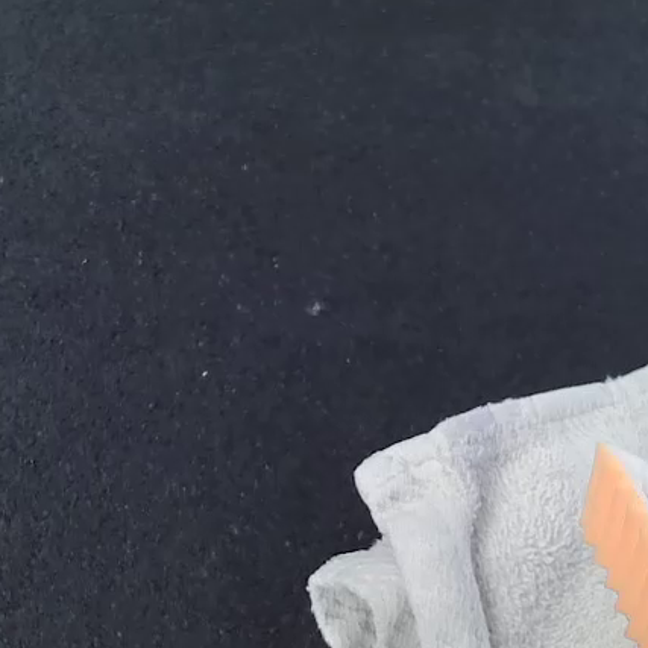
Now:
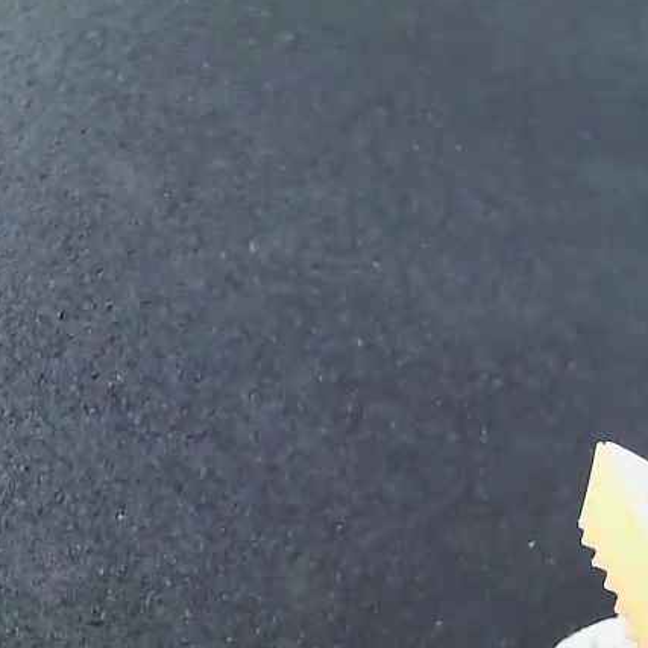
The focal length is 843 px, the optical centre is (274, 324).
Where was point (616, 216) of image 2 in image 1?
[310, 4]
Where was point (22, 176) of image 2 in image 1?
out of view
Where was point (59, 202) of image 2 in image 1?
out of view
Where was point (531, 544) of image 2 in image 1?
[206, 374]
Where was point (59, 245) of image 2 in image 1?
out of view
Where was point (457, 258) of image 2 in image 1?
[112, 75]
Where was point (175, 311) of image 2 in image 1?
out of view
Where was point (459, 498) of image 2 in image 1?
[114, 332]
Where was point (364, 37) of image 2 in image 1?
out of view
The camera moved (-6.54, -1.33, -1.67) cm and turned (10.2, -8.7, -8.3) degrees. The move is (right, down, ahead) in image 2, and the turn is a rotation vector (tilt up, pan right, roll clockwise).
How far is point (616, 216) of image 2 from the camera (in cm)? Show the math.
In image 1: (310, 4)
Lens distortion: too large to triangulate
Depth by eye ≈ 29.6 cm
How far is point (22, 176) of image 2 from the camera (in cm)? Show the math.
In image 1: out of view, so can't triangulate
Depth by eye ≈ 28.2 cm
